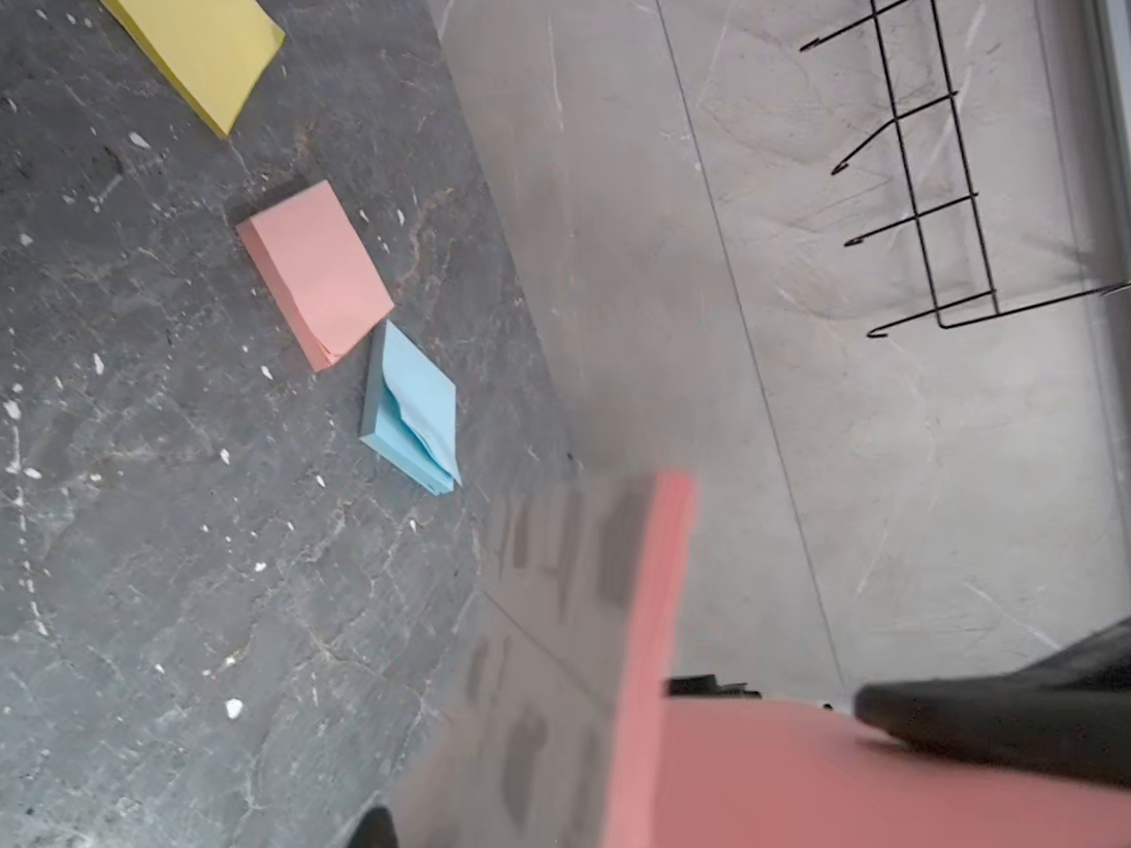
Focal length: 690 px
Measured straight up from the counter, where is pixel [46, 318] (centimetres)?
0.0 centimeters
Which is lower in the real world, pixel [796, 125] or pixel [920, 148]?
pixel [796, 125]
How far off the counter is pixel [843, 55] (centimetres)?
30.0 centimeters
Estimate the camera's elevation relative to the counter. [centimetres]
22.7 centimeters
